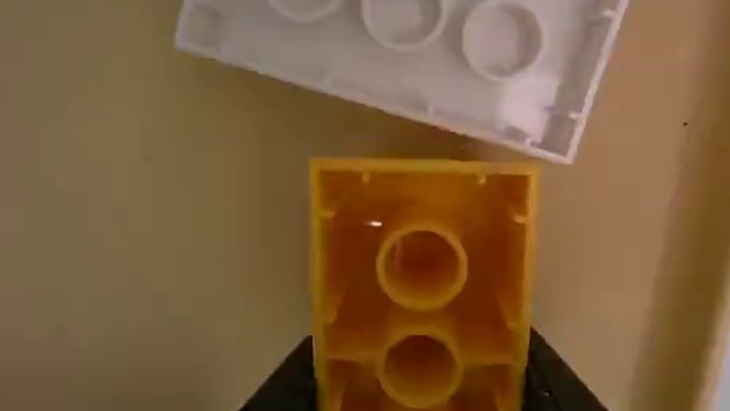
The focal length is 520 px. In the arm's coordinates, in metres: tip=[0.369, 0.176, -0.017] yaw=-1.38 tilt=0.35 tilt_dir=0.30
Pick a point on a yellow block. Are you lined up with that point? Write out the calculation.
Yellow block: pixel (420, 325)
Going straight down, the gripper lands at: (420, 358)
Offset right in the picture ≈ 0.001 m
Offset up in the picture ≈ 0.013 m
Picture right, in the arm's axes = (cos(yaw), sin(yaw)) = (cos(-1.38), sin(-1.38)) = (0.190, -0.982)
Picture up, in the arm's axes = (-sin(yaw), cos(yaw)) = (0.982, 0.190)
Move = offset right × picture right + offset up × picture up = 0.001 × (0.190, -0.982) + 0.013 × (0.982, 0.190) = (0.013, 0.001) m
Target = tip + move = (0.369, 0.176) + (0.013, 0.001) = (0.382, 0.177) m
Distance to move = √(0.013² + 0.001²) = 0.013 m
Lined up (within 0.02 m)? 0.013 < 0.02, so yes
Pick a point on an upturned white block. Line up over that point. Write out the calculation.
Upturned white block: pixel (400, 12)
Going straight down, the gripper lands at: (420, 358)
Offset right in the picture ≈ -0.002 m
Offset up in the picture ≈ 0.060 m
Picture right, in the arm's axes = (cos(yaw), sin(yaw)) = (cos(-1.38), sin(-1.38)) = (0.190, -0.982)
Picture up, in the arm's axes = (-sin(yaw), cos(yaw)) = (0.982, 0.190)
Move = offset right × picture right + offset up × picture up = -0.002 × (0.190, -0.982) + 0.060 × (0.982, 0.190) = (0.059, 0.013) m
Target = tip + move = (0.369, 0.176) + (0.059, 0.013) = (0.428, 0.189) m
Distance to move = √(0.059² + 0.013²) = 0.060 m
Already lined up (within 0.02 m)? 0.060 ≥ 0.02, so no
